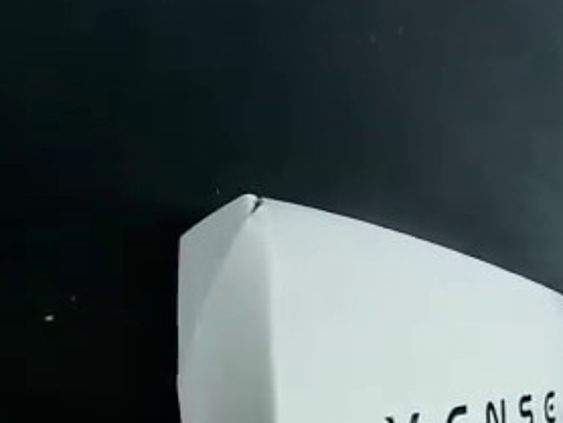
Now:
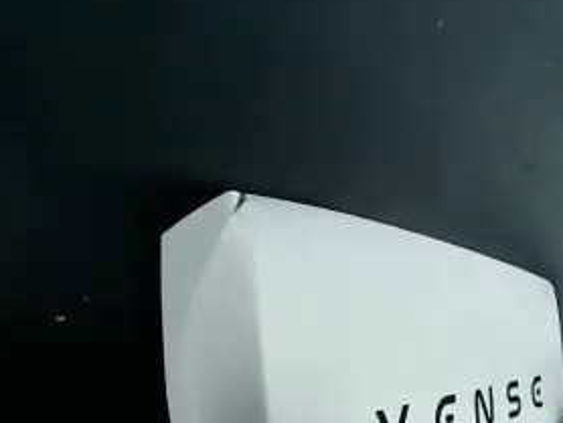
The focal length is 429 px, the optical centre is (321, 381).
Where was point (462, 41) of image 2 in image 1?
[435, 52]
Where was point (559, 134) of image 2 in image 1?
[551, 135]
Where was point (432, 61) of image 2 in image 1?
[409, 72]
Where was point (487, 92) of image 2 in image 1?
[469, 97]
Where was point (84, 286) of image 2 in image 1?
[93, 295]
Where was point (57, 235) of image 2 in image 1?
[66, 246]
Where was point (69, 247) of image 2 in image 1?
[78, 258]
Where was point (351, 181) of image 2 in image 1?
[350, 187]
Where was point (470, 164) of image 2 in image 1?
[468, 168]
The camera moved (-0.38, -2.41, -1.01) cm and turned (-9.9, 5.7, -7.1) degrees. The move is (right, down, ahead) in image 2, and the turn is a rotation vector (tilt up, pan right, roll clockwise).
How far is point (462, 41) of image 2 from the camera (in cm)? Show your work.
Match in image 1: (435, 52)
Lens distortion: too large to triangulate
Depth ≈ 16.0 cm
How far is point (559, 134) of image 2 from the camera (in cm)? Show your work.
Match in image 1: (551, 135)
Lens distortion: too large to triangulate
Depth ≈ 25.6 cm
